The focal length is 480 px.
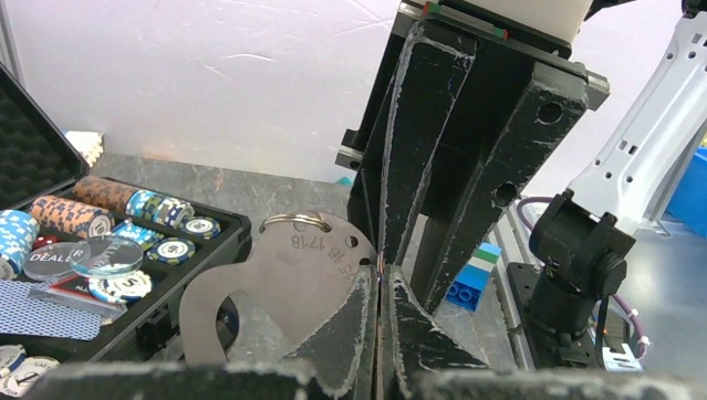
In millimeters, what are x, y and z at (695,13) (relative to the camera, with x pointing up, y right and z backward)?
(159, 290, -388)

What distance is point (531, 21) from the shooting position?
0.525 feet

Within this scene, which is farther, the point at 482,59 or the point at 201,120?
the point at 201,120

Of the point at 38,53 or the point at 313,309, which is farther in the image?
the point at 38,53

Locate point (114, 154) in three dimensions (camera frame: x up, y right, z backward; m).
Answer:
(0.068, -0.357, -0.745)

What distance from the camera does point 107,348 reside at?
357mm

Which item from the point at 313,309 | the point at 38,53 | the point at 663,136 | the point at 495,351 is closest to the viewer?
the point at 313,309

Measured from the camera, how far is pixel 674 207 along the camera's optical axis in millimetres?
772

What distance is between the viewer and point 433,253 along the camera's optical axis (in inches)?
7.16

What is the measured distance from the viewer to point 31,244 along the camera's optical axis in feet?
1.463

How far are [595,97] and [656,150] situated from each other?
11.34 inches

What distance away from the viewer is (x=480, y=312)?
20.51 inches

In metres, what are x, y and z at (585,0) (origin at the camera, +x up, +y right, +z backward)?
(0.066, 0.077, -0.154)

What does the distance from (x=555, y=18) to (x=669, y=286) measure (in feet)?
1.947

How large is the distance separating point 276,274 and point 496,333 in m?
0.383

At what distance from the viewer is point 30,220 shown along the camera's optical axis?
0.460 meters

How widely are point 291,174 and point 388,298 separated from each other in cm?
69.2

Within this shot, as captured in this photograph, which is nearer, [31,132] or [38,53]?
[31,132]

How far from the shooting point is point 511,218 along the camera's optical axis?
2.335ft

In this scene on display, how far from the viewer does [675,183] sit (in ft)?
2.411

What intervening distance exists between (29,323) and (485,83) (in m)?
0.370

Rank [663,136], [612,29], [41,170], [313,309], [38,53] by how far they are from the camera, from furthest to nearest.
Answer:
[38,53] → [612,29] → [41,170] → [663,136] → [313,309]
